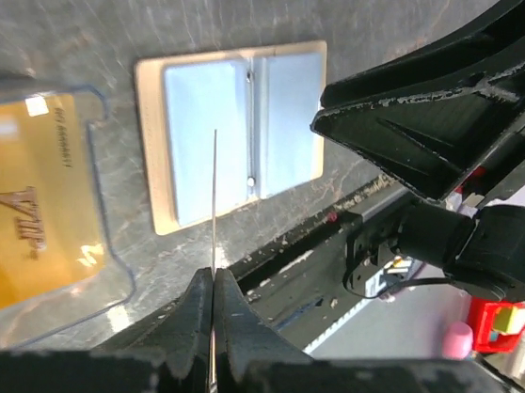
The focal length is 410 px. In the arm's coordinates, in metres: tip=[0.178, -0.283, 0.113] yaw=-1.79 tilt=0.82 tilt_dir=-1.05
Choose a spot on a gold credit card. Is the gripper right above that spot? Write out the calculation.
Gold credit card: pixel (3, 150)
Going straight down, the gripper lands at: (94, 207)
Error right in the image ~ -0.049 m
Error up in the image ~ 0.042 m
Image right, in the arm's axes = (cos(yaw), sin(yaw)) = (cos(-1.79), sin(-1.79)) = (-0.217, -0.976)
Image up, in the arm's axes = (-sin(yaw), cos(yaw)) = (0.976, -0.217)
Move = error right * image right + error up * image up = -0.049 * (-0.217, -0.976) + 0.042 * (0.976, -0.217) = (0.052, 0.039) m
New position = tip + move = (0.178, -0.283) + (0.052, 0.039) = (0.230, -0.244) m
Distance to move = sqrt(0.052**2 + 0.039**2) = 0.065 m
Lined up (within 0.02 m)? 0.065 >= 0.02, so no
